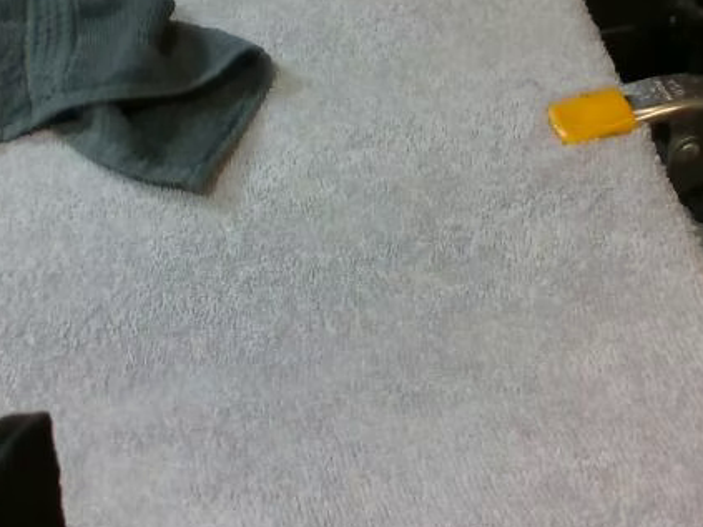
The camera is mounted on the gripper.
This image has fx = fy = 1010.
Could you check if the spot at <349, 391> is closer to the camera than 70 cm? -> Yes
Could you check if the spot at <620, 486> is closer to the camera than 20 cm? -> No
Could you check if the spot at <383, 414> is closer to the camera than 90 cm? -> Yes
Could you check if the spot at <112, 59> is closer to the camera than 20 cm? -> No
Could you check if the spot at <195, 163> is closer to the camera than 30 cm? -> No
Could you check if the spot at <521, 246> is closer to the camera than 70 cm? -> Yes
